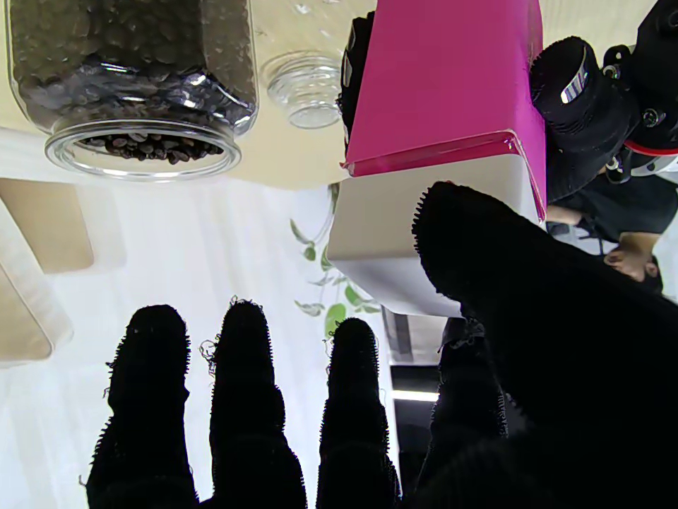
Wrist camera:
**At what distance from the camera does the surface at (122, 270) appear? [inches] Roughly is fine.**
The camera is 22 in from the surface at (122, 270).

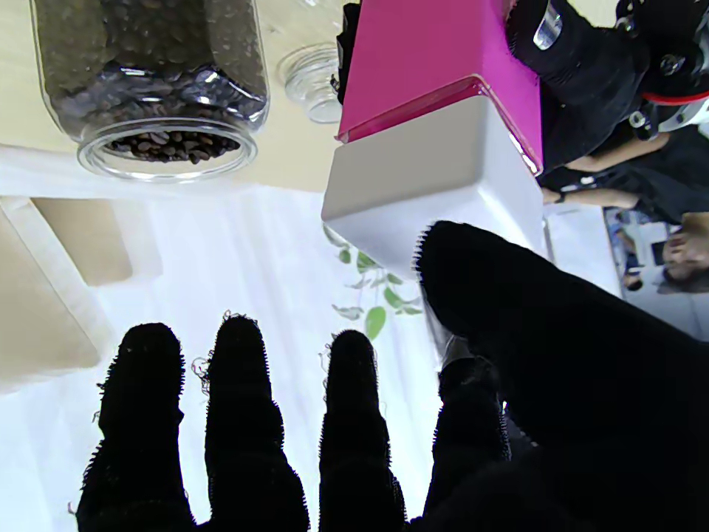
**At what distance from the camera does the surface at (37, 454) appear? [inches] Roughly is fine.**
The camera is 16 in from the surface at (37, 454).

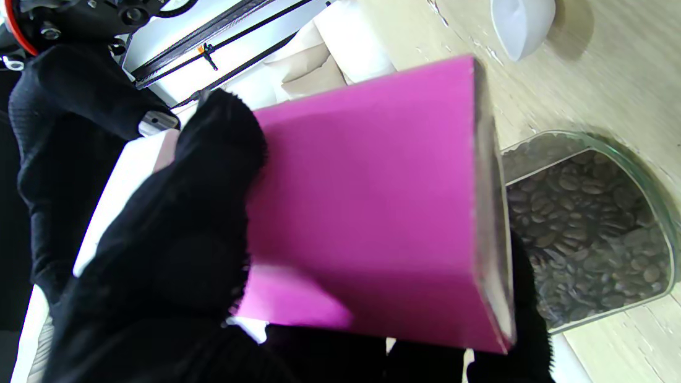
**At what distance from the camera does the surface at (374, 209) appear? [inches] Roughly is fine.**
The camera is 3 in from the surface at (374, 209).

